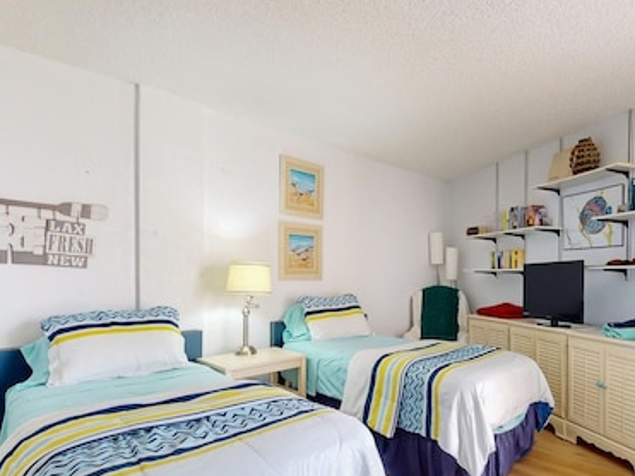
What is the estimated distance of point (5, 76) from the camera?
274 cm

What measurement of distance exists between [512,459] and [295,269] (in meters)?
2.28

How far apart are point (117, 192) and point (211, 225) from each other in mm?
660

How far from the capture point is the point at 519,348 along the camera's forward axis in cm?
322

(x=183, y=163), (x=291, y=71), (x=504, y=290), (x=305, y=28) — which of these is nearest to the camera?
(x=305, y=28)

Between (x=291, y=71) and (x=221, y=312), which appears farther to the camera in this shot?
(x=221, y=312)

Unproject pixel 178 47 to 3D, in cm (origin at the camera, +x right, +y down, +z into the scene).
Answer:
(-71, -102, 257)

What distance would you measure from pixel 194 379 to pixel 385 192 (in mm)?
2814

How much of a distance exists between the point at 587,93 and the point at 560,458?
2469 millimetres

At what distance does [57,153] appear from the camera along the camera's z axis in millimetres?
2846

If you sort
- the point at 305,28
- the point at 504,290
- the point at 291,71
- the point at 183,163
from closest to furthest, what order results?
the point at 305,28
the point at 291,71
the point at 183,163
the point at 504,290

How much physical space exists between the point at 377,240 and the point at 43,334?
2821 millimetres

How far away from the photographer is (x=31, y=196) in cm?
276

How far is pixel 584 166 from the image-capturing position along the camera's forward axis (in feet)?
10.1

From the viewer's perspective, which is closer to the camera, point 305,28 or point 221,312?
point 305,28

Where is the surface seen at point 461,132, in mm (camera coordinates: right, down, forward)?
(1247, -885, 3532)

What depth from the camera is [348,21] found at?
85.4 inches

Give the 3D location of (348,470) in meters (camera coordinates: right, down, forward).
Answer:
(0.12, 0.85, 1.48)

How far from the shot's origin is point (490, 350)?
2.73 metres

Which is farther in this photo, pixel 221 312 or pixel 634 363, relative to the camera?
pixel 221 312

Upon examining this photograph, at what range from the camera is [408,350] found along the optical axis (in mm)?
2789

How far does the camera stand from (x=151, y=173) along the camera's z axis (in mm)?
3131

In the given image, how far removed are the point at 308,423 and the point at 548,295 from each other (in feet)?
8.15
